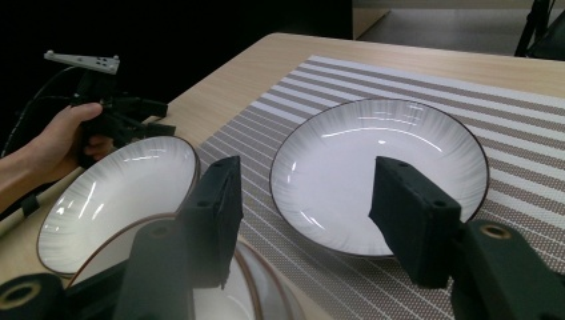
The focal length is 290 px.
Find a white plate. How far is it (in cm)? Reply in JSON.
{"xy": [323, 170], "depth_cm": 29.6}
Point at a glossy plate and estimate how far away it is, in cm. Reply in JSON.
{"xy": [256, 296], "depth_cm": 10.1}
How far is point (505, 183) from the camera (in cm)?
23.9
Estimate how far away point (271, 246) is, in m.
0.262
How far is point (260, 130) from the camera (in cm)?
38.8
